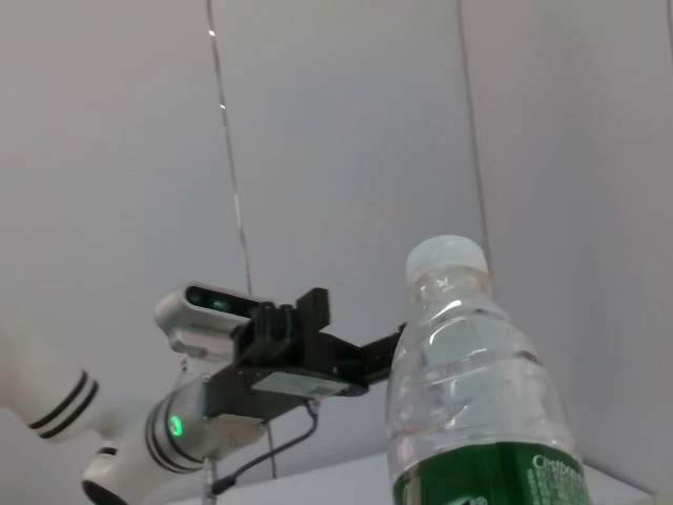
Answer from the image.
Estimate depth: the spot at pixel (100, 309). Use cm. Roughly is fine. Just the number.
81

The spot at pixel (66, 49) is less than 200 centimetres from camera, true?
yes

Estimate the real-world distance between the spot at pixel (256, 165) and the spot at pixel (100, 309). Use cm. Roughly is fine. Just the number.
27

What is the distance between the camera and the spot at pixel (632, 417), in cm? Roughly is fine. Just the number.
70

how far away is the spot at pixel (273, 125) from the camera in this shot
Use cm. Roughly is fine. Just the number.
87

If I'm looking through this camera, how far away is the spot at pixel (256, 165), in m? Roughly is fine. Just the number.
0.86

